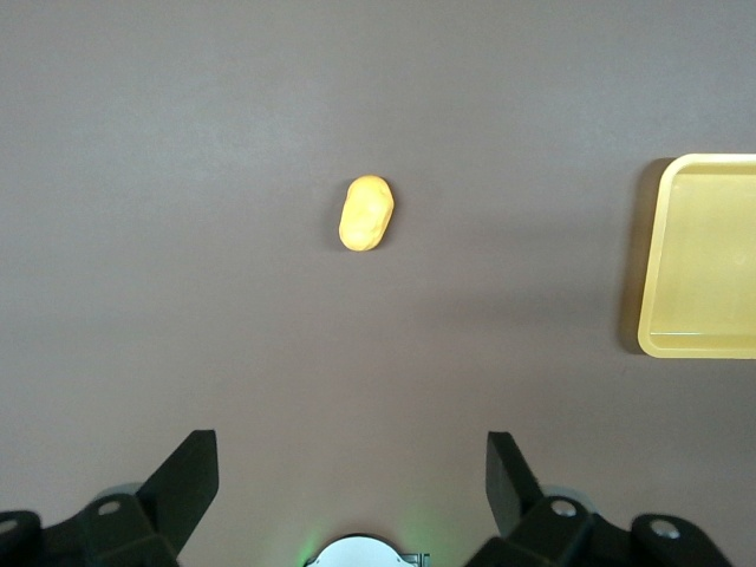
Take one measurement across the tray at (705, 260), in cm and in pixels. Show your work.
True span ≈ 25.9 cm
Opposite edges: (696, 155), (696, 357)
Apparent span = 357 − 155 = 202 px
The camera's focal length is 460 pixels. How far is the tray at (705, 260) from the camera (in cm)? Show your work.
Depth = focal length × true span / apparent span = 460 × 25.9 / 202 = 59.0 cm
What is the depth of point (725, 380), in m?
0.624
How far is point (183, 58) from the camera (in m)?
0.547
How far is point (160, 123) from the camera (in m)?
0.564
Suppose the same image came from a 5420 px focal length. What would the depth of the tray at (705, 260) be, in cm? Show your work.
Depth = focal length × true span / apparent span = 5420 × 25.9 / 202 = 694.9 cm
